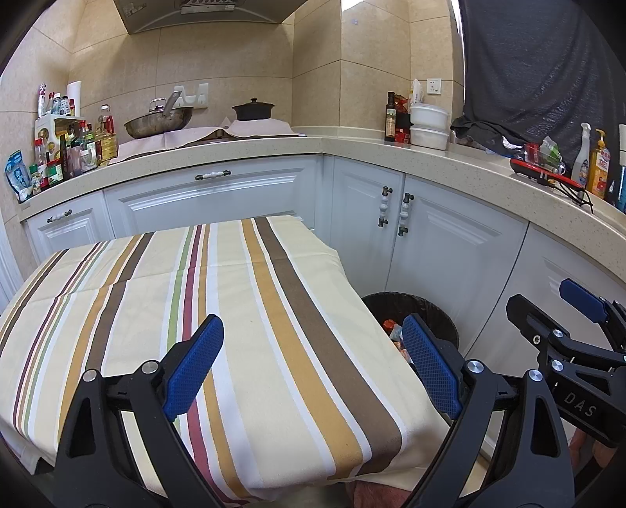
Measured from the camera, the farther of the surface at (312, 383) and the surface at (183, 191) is the surface at (183, 191).
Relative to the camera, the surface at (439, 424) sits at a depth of 6.1 inches.
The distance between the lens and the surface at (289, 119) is 50.2 inches.
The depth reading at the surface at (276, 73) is 43.2 inches.
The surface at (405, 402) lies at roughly 7.1 inches from the camera.
